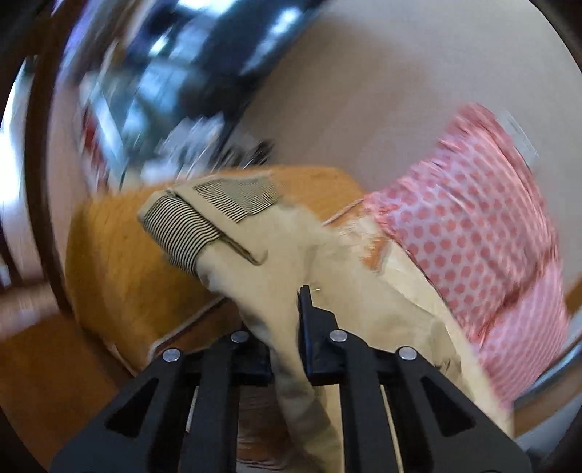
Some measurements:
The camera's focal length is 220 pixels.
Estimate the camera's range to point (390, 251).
Point (390, 251) appears at a camera distance of 394 mm.

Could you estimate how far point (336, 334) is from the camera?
The camera is separated from point (336, 334) by 78 mm.

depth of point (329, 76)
In camera coordinates, point (329, 76) has a depth of 544 mm.

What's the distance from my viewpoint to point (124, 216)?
From the viewpoint of this photo, point (124, 216) is 127 mm away.

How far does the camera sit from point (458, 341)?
Seen from the camera, point (458, 341) lies at a depth of 342 mm.

